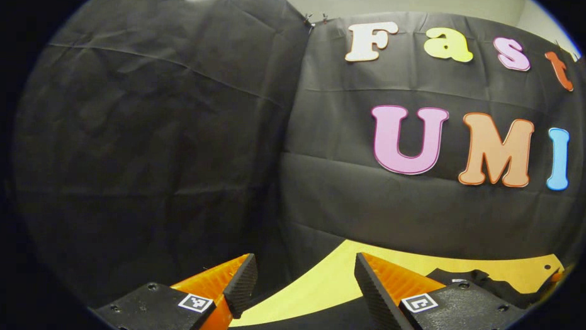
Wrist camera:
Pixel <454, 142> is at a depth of 54.5 centimeters.
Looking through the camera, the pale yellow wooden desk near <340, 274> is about 47.2 centimeters away.
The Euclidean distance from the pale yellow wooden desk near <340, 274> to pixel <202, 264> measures 43.2 centimeters.
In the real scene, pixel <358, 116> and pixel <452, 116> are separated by 39.6 centimeters, point to point.
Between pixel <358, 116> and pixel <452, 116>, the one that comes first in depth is pixel <452, 116>.
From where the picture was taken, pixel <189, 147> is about 49.7 centimeters away.
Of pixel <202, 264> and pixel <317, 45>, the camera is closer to pixel <202, 264>.
